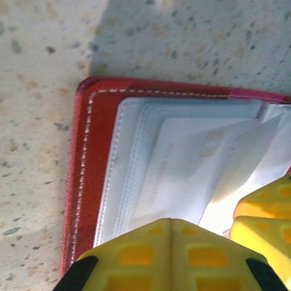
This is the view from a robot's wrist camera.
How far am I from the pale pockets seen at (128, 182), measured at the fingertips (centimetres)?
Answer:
I'd put it at 3 cm.
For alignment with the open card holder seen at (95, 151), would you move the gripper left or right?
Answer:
Pretty sure it's left.
